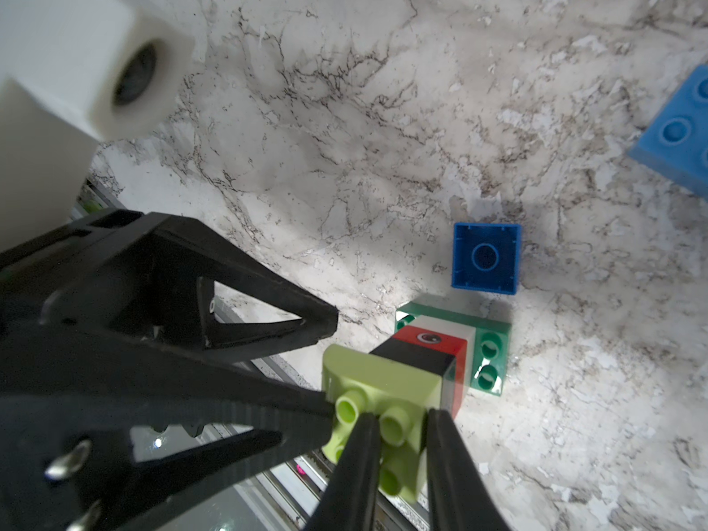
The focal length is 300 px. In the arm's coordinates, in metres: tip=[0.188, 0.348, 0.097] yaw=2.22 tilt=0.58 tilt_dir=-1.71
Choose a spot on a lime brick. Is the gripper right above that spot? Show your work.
Lime brick: at (383, 380)
Going straight down, the gripper lands at: (465, 341)
Error right in the picture ≈ -0.006 m
Error up in the picture ≈ 0.014 m (measured in the arm's xy plane; from this camera angle, the point appears below the landing spot)
Picture right, in the arm's axes = (cos(yaw), sin(yaw)) = (cos(2.22), sin(2.22)) = (-0.605, 0.797)
Picture up, in the arm's axes = (-sin(yaw), cos(yaw)) = (-0.797, -0.605)
Move = error right * picture right + error up * picture up = -0.006 * (-0.605, 0.797) + 0.014 * (-0.797, -0.605) = (-0.008, -0.013) m
Target = tip + move = (0.188, 0.348) + (-0.008, -0.013) = (0.180, 0.335) m
Length of the move = sqrt((-0.008)^2 + (-0.013)^2) = 0.015 m
Lined up (within 0.02 m)? 0.015 < 0.02, so yes
